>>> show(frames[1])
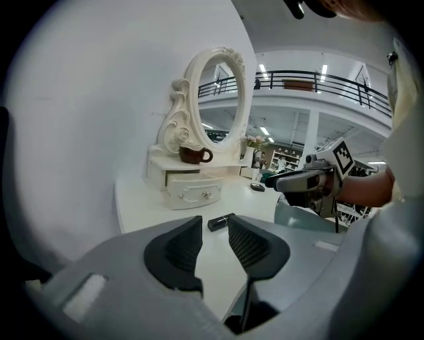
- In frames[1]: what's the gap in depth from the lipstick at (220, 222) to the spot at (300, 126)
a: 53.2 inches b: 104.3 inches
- b
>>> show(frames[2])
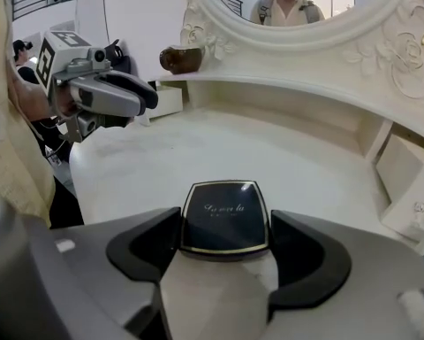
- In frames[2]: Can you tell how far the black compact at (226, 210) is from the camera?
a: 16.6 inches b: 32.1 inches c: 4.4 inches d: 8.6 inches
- c
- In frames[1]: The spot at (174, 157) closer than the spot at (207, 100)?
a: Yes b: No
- a
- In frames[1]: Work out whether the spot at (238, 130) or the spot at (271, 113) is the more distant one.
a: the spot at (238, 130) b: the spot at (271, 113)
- b
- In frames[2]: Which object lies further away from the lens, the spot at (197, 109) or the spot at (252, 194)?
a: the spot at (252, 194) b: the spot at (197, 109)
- b
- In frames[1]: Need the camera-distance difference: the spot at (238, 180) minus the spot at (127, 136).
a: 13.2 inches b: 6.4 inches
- a
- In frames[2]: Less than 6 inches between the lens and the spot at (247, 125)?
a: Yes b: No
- b
